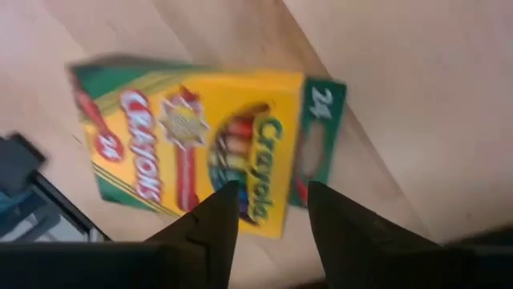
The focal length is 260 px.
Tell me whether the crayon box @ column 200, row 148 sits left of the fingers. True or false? true
